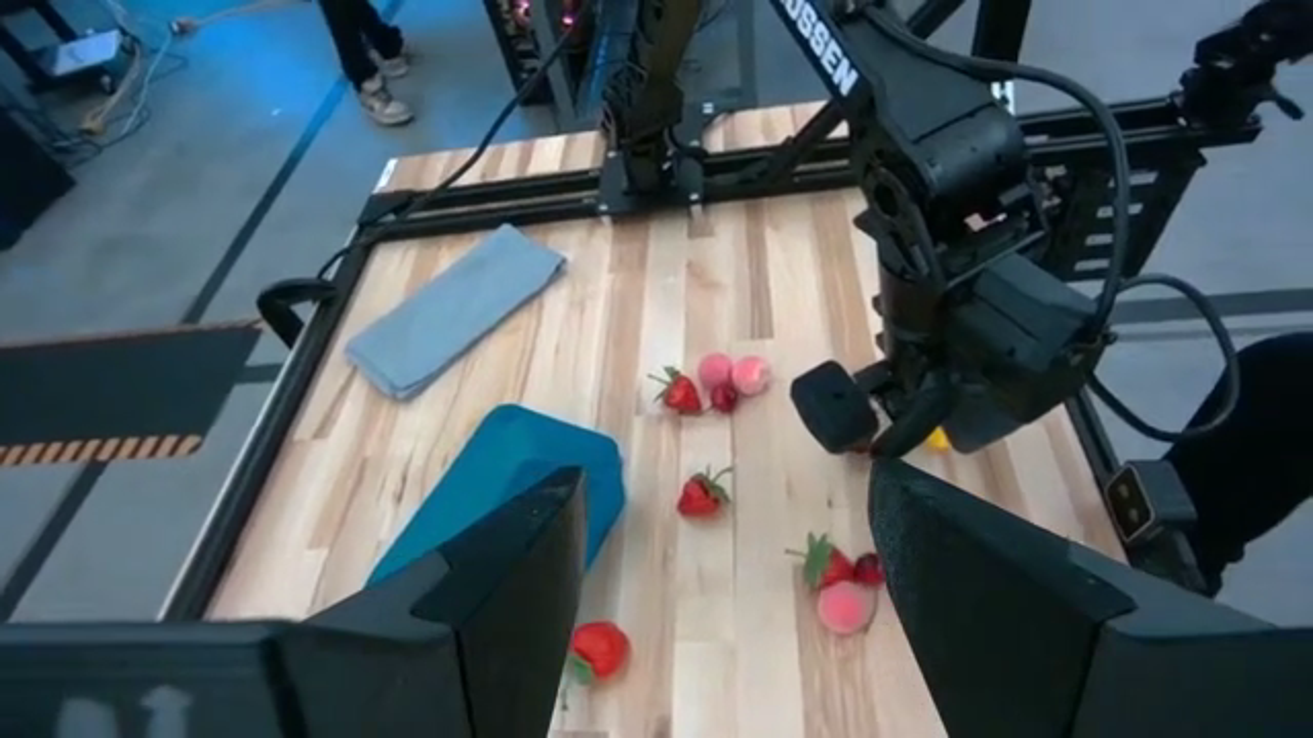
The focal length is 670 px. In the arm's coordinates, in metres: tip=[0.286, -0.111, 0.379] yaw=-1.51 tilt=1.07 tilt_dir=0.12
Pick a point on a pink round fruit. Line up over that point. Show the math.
Pink round fruit: pixel (846, 601)
Where the gripper would land: below the image
Error right in the image ≈ 0.074 m
Error up in the image ≈ 0.127 m
Image right, in the arm's axes = (cos(yaw), sin(yaw)) = (cos(-1.51), sin(-1.51)) = (0.061, -0.998)
Image up, in the arm's axes = (-sin(yaw), cos(yaw)) = (0.998, 0.061)
Move = error right * image right + error up * image up = 0.074 * (0.061, -0.998) + 0.127 * (0.998, 0.061) = (0.131, -0.066) m
Target = tip + move = (0.286, -0.111) + (0.131, -0.066) = (0.417, -0.177) m
Length of the move = sqrt(0.131^2 + (-0.066)^2) = 0.147 m
Already lined up (within 0.02 m)? 0.147 >= 0.02, so no
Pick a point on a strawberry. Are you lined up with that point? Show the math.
Strawberry: pixel (704, 495)
Where the gripper would land: below the image
Error right in the image ≈ -0.020 m
Error up in the image ≈ 0.217 m
Image right, in the arm's axes = (cos(yaw), sin(yaw)) = (cos(-1.51), sin(-1.51)) = (0.061, -0.998)
Image up, in the arm's axes = (-sin(yaw), cos(yaw)) = (0.998, 0.061)
Move = error right * image right + error up * image up = -0.020 * (0.061, -0.998) + 0.217 * (0.998, 0.061) = (0.215, 0.033) m
Target = tip + move = (0.286, -0.111) + (0.215, 0.033) = (0.501, -0.078) m
Length of the move = sqrt(0.215^2 + 0.033^2) = 0.218 m
Lined up (within 0.02 m)? 0.218 >= 0.02, so no
